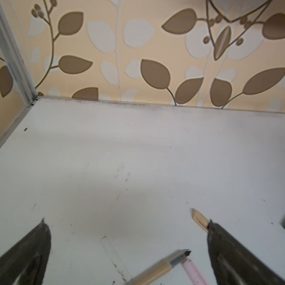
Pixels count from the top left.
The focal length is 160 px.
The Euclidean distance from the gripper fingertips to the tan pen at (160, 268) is 19.5 centimeters.
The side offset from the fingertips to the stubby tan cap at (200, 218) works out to 12.9 centimeters right.
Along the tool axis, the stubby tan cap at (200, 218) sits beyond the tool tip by 13.5 centimeters.
